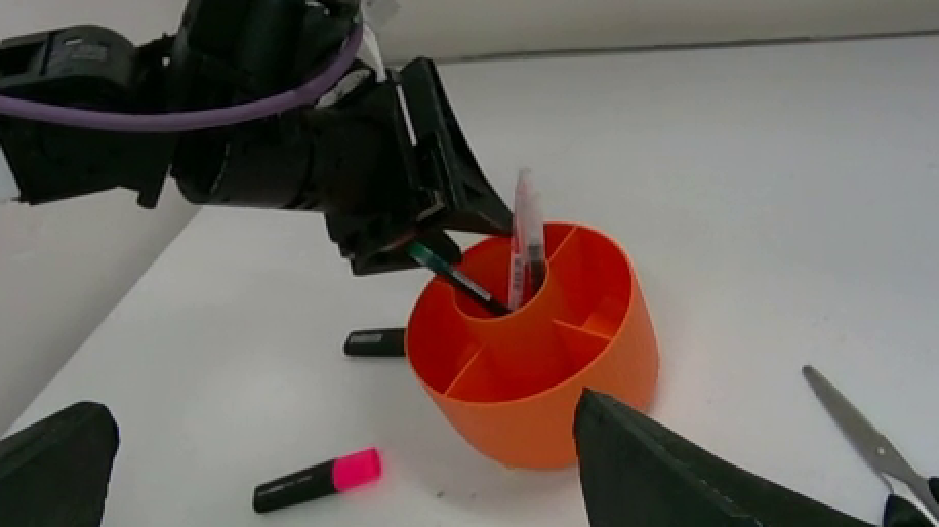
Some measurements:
### Is the orange organiser at column 505, row 376 less than 29 in from where the fingers end?
yes

### From the wrist camera, does the pink-capped marker at column 337, row 476 show up left or right of the gripper?
left

### Give me the range from the camera to the pink-capped marker at column 337, row 476. Answer in inches.
23.0

